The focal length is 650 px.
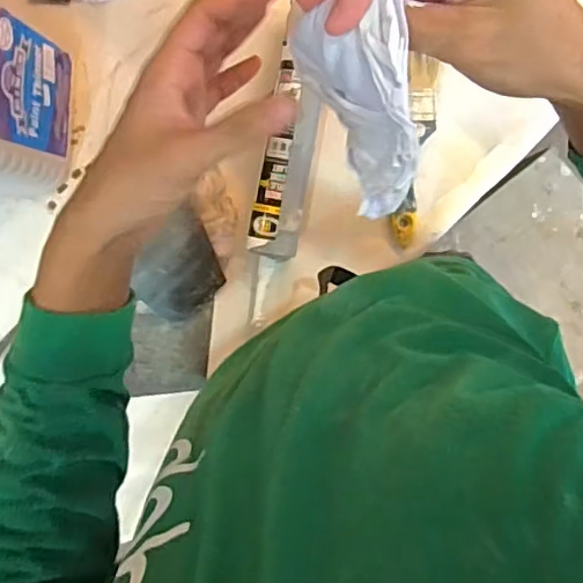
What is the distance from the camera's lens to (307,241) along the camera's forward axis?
2.286 feet

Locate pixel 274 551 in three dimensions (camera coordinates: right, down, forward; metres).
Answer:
(-0.005, 0.098, 0.285)

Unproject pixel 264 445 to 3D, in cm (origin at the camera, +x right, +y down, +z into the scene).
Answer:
(-1.2, 7.4, 35.7)

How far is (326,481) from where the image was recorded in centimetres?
30.0

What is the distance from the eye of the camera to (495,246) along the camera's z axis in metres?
1.134

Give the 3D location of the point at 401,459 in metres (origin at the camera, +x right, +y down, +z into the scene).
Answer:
(0.047, 0.065, 0.287)

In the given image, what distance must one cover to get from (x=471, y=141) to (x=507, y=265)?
51.7cm

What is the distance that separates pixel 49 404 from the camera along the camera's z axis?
372 mm

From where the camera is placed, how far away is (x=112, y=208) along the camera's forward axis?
333mm

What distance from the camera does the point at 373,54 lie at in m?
0.258

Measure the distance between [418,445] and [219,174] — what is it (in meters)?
0.460

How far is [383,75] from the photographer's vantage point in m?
0.261

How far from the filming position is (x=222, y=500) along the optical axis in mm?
341

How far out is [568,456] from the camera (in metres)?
0.255
